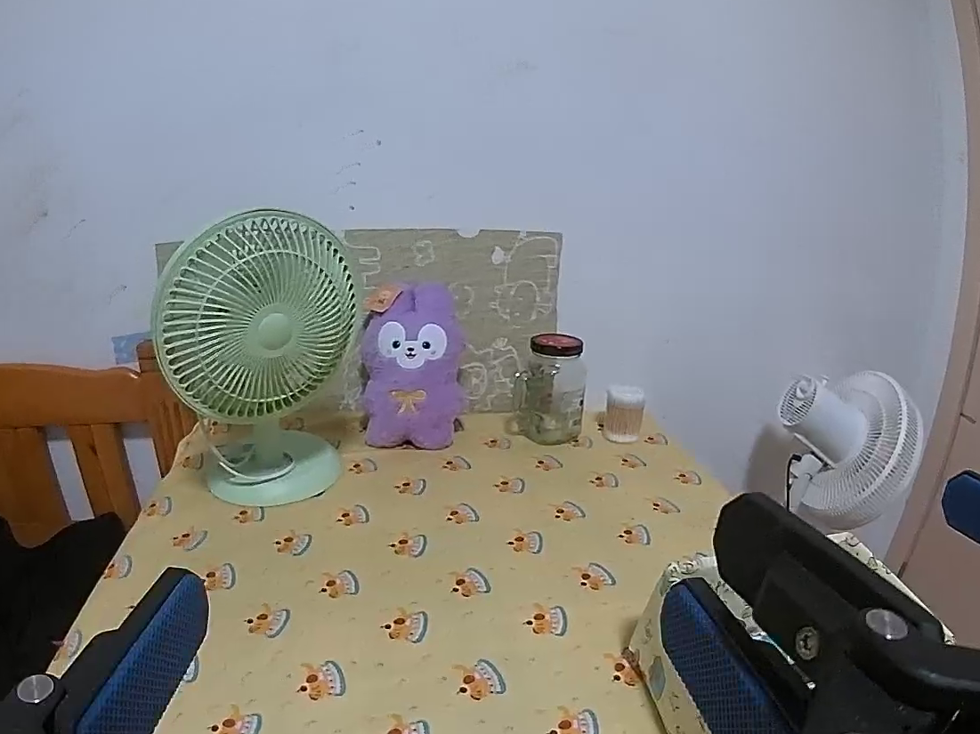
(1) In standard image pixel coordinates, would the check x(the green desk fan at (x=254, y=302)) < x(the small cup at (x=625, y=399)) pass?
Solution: Yes
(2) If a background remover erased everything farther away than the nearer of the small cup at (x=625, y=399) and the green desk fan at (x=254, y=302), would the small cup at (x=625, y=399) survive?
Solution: No
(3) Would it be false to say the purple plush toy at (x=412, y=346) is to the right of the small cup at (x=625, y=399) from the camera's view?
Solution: Yes
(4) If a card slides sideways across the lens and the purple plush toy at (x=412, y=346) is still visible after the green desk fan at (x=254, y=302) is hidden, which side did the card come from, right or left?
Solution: Left
